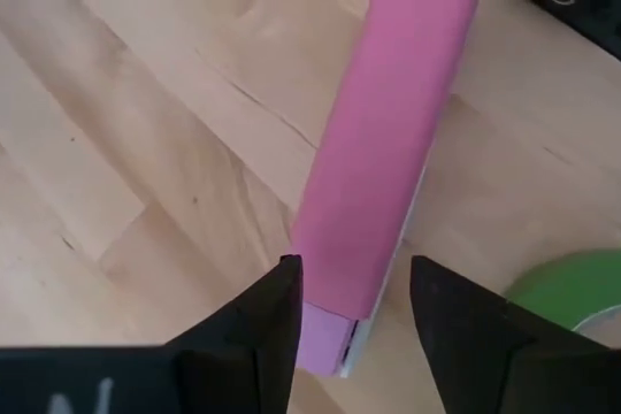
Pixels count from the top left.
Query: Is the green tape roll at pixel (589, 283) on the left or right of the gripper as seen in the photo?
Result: Right
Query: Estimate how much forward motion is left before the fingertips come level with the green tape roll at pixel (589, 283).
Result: 0.8 in
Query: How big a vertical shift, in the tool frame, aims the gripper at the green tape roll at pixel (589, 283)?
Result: 0.6 in down
